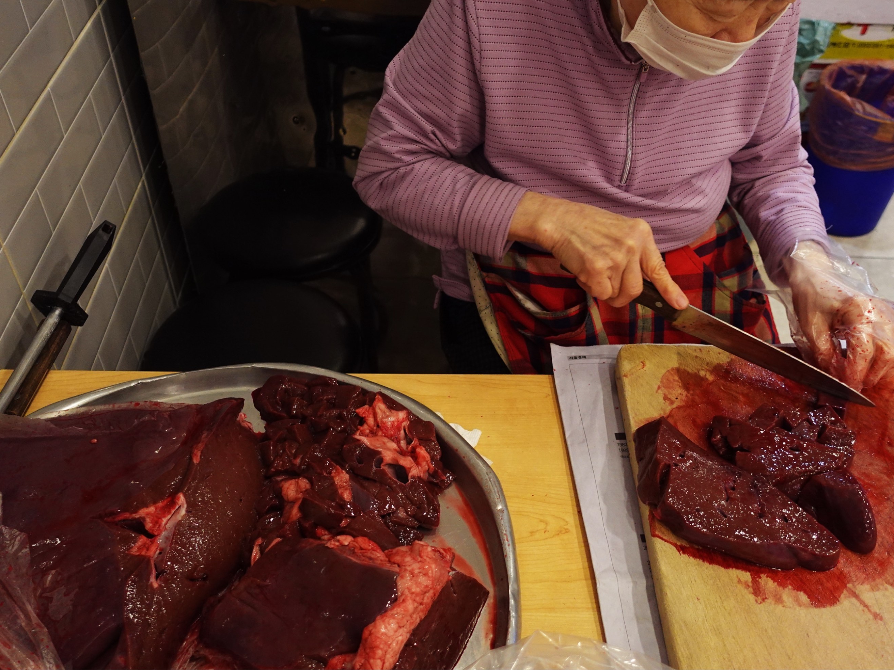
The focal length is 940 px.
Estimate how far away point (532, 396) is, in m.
0.782
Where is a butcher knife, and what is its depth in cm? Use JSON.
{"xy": [745, 346], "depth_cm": 77.4}
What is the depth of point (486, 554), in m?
0.654
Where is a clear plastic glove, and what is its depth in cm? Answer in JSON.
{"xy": [842, 317], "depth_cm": 81.2}
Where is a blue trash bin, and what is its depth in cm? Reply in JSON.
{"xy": [866, 138], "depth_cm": 158.4}
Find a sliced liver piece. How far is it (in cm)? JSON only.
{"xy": [725, 505], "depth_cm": 67.7}
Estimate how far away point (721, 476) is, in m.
0.698
